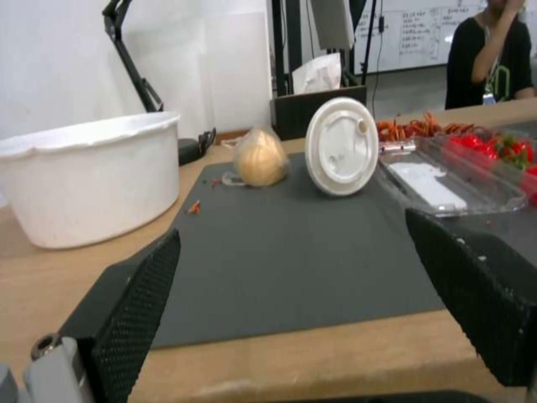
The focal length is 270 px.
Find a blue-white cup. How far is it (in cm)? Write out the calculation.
Pixel: (342, 146)
Endpoints: (304, 150), (378, 143)
Size in the image = √((378 − 304)² + (150 − 143)²) = 74 px
Real size ≈ 8.7 cm
Distance = focal length × real size ÷ size in the image = 270 × 8.7 ÷ 74 = 31.7 cm
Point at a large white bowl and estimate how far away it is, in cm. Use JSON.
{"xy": [90, 173], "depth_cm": 28.5}
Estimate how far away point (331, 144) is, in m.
0.321
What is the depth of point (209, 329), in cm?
18.9
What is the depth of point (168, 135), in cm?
34.6
